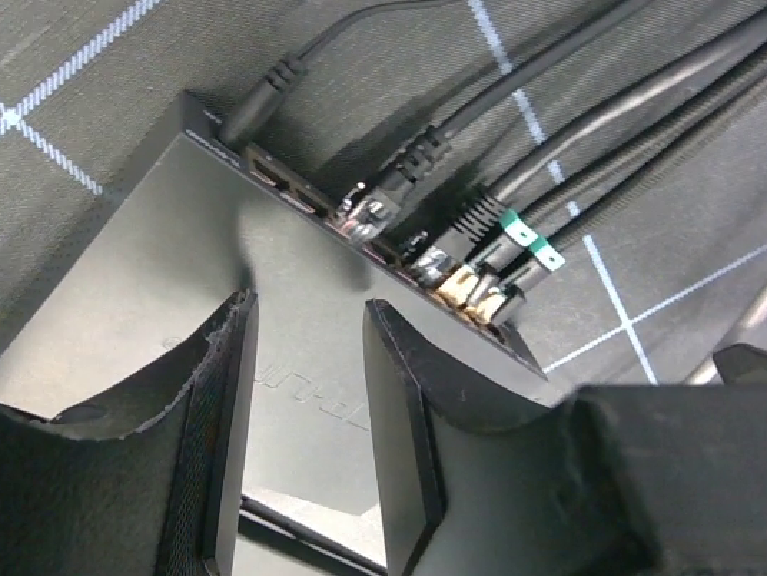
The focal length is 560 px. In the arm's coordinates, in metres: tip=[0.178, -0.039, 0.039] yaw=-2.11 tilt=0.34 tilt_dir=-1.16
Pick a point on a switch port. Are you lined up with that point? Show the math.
Switch port: at (291, 188)
Where the gripper would land: (302, 293)
Gap right in the image ≈ -0.001 m
Gap up in the image ≈ 0.026 m
Image right, in the arm's axes = (cos(yaw), sin(yaw)) = (cos(-2.11), sin(-2.11)) = (-0.513, -0.858)
Image up, in the arm's axes = (-sin(yaw), cos(yaw)) = (0.858, -0.513)
Move = gap right × image right + gap up × image up = -0.001 × (-0.513, -0.858) + 0.026 × (0.858, -0.513) = (0.023, -0.012) m
Target = tip + move = (0.178, -0.039) + (0.023, -0.012) = (0.201, -0.051) m
Length of the move = √(0.023² + (-0.012)²) = 0.026 m
Lined up (within 0.02 m)? 0.026 ≥ 0.02, so no
